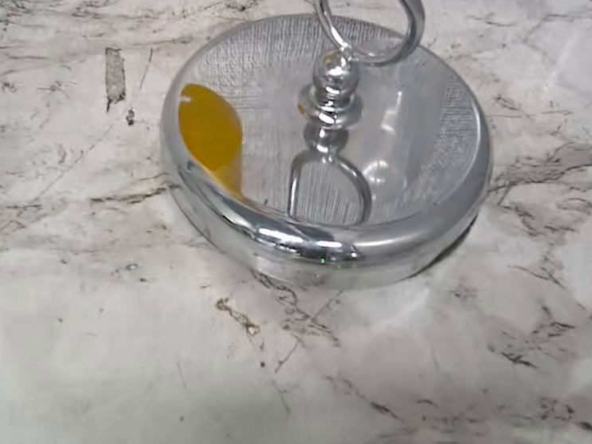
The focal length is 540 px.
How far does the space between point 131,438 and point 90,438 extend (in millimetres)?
12

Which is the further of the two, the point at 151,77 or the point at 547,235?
the point at 151,77

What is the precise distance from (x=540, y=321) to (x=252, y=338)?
0.11m

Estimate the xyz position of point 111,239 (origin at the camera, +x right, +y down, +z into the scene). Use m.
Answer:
(-0.073, 0.006, 0.210)

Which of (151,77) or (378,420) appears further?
(151,77)

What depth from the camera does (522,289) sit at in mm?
208

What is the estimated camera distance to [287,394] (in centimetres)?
17.7

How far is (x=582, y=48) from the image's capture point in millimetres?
330

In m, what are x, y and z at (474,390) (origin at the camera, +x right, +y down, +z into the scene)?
(0.061, 0.054, 0.183)

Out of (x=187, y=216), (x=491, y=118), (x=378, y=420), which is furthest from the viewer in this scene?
(x=491, y=118)

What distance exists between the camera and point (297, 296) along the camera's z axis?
198mm

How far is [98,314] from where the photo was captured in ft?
0.62

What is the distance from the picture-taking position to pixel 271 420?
0.561 ft

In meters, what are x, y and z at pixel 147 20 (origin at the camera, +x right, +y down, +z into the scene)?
(-0.084, -0.106, 0.305)

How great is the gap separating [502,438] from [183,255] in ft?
0.42

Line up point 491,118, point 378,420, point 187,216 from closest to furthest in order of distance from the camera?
1. point 378,420
2. point 187,216
3. point 491,118

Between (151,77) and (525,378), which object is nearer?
(525,378)

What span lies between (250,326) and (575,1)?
31.7 centimetres

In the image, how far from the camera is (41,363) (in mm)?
176

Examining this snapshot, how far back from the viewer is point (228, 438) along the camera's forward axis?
0.546 feet

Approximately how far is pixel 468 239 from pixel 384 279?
0.05m

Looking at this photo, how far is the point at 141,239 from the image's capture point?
210 mm

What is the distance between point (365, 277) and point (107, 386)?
3.68 inches
